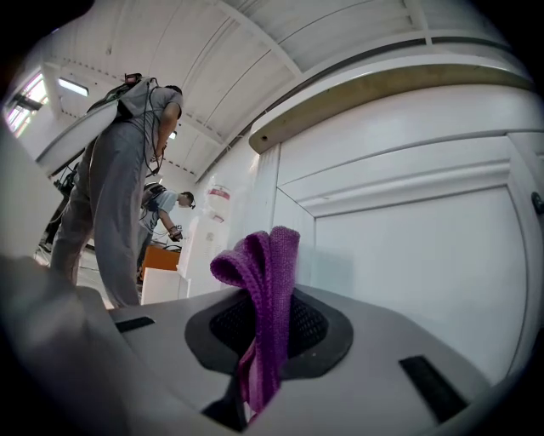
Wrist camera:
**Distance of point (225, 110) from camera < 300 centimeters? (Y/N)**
Y.

